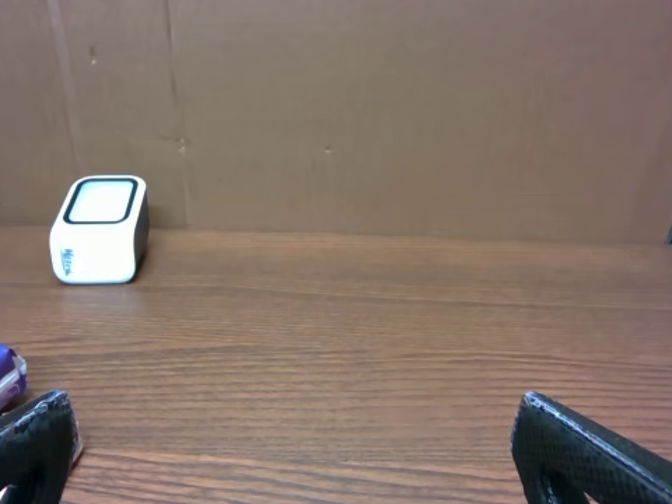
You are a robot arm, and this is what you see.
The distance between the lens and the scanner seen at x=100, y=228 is 46.5 centimetres.
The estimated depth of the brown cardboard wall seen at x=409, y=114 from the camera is 57.9 centimetres.
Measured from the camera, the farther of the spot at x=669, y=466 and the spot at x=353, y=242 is the spot at x=353, y=242.
